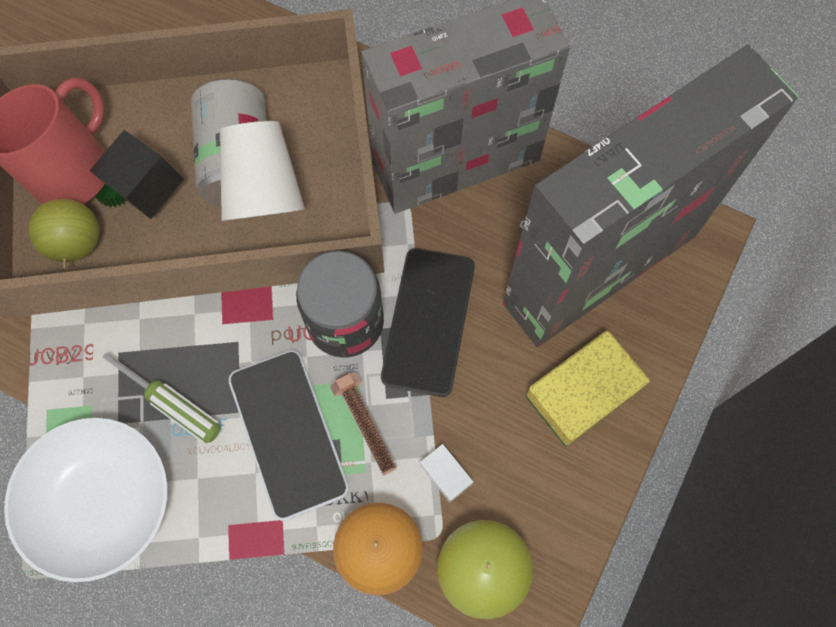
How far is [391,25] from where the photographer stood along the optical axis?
69.20 inches

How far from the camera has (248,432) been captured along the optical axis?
86.0 centimetres

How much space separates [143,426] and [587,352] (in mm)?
427

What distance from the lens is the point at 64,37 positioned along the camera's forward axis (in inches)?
39.55

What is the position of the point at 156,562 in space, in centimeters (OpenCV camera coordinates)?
(-23.8, 22.6, 83.1)

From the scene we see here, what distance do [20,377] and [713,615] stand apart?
2.523 feet

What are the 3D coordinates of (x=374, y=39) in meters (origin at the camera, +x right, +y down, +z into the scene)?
(-0.084, -0.525, 1.748)

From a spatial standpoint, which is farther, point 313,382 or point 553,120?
point 553,120

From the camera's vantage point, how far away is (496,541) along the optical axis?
76.7 cm

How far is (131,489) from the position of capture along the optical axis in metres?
0.847

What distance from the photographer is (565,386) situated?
84.5 centimetres

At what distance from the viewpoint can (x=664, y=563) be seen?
1337mm

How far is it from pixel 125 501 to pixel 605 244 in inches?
19.50

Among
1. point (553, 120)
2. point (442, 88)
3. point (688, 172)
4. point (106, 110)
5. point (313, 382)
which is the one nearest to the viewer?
point (688, 172)

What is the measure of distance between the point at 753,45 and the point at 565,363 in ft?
3.825

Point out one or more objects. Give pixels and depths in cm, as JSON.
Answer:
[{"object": "phone", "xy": [288, 435], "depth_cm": 85.9}]

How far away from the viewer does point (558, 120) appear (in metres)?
1.693

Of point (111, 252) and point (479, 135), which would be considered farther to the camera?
point (111, 252)
